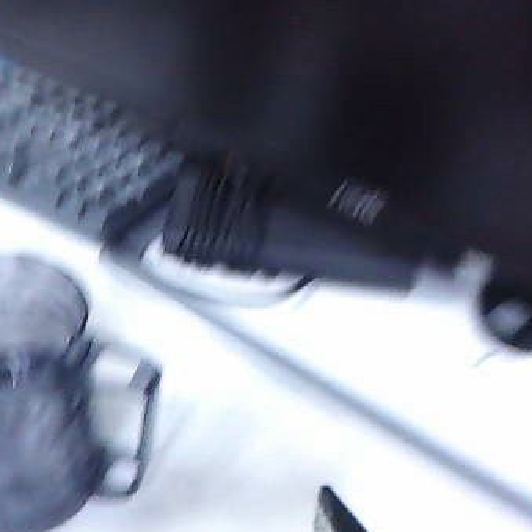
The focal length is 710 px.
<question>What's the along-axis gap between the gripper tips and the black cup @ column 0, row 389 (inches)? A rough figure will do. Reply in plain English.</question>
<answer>Counting only the direction the gripper points, the black cup @ column 0, row 389 is ahead of the jaw tips by 4in.</answer>
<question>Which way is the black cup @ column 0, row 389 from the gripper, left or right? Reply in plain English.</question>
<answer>Horizontally, the black cup @ column 0, row 389 is offset from the gripper to the left.</answer>
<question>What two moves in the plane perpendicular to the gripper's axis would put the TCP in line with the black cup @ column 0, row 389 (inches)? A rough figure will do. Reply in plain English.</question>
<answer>The alignment correction needed for the black cup @ column 0, row 389 in the end effector's frame is 2in to the left and 3in down.</answer>
